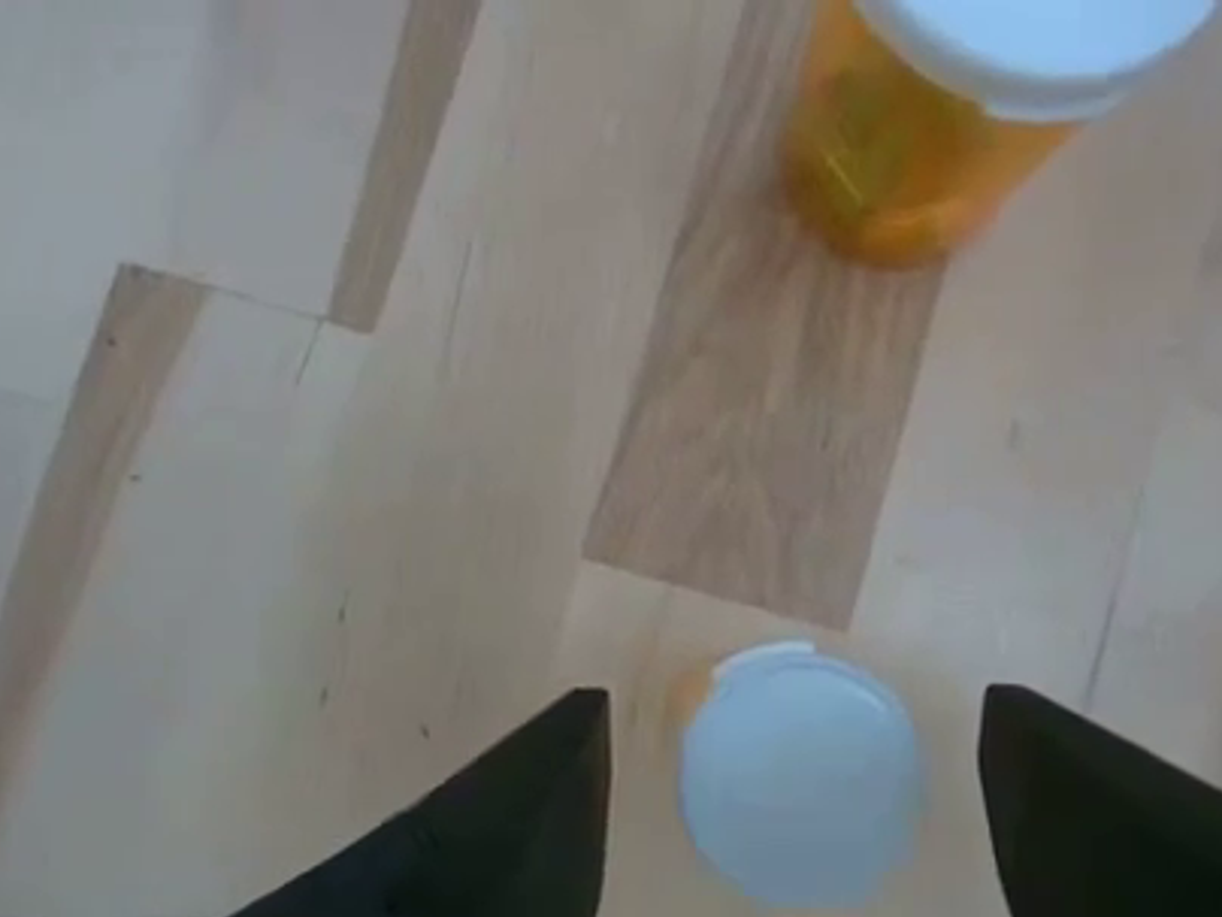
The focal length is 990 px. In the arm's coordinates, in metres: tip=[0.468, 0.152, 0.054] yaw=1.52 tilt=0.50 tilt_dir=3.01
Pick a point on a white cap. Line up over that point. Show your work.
White cap: at (803, 785)
Spot straight below the gripper: (772, 716)
Error right in the picture ≈ 0.001 m
Error up in the picture ≈ -0.006 m
Picture right, in the arm's axes = (cos(yaw), sin(yaw)) = (cos(1.52), sin(1.52)) = (0.051, 0.999)
Picture up, in the arm's axes = (-sin(yaw), cos(yaw)) = (-0.999, 0.051)
Move = error right × picture right + error up × picture up = 0.001 × (0.051, 0.999) + (-0.006) × (-0.999, 0.051) = (0.006, 0.001) m
Goal = tip + move = (0.468, 0.152) + (0.006, 0.001) = (0.474, 0.153) m
Distance to move = √(0.006² + 0.001²) = 0.006 m
Lined up already (within 0.02 m)? 0.006 < 0.02, so yes
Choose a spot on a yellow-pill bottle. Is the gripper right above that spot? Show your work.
Yellow-pill bottle: at (951, 86)
Spot straight below the gripper: (772, 716)
Error right in the picture ≈ 0.020 m
Error up in the picture ≈ 0.069 m
Picture right, in the arm's axes = (cos(yaw), sin(yaw)) = (cos(1.52), sin(1.52)) = (0.051, 0.999)
Picture up, in the arm's axes = (-sin(yaw), cos(yaw)) = (-0.999, 0.051)
Move = error right × picture right + error up × picture up = 0.020 × (0.051, 0.999) + 0.069 × (-0.999, 0.051) = (-0.068, 0.023) m
Goal = tip + move = (0.468, 0.152) + (-0.068, 0.023) = (0.400, 0.175) m
Distance to move = √((-0.068)² + 0.023²) = 0.072 m
Lined up (within 0.02 m)? 0.072 ≥ 0.02, so no
